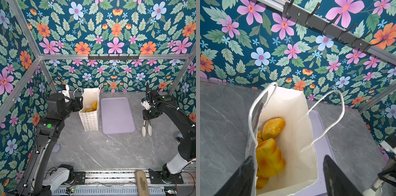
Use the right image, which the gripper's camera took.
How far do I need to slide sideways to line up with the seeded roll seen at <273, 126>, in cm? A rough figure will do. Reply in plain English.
In the left-right direction, the seeded roll seen at <273, 126> is displaced from the claw by 5 centimeters left.
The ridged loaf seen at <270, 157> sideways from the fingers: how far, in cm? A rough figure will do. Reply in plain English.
Seen from the wrist camera, the ridged loaf seen at <270, 157> is offset from the fingertips by 5 centimeters left.
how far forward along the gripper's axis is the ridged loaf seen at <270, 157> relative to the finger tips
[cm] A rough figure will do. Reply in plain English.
Depth-wise, along the approach, the ridged loaf seen at <270, 157> lies in front of the fingers by 14 centimeters.
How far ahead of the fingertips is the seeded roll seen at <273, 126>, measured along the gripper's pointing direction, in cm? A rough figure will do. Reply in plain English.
The forward offset of the seeded roll seen at <273, 126> from the gripper's fingertips along the gripper's pointing direction is 23 centimeters.
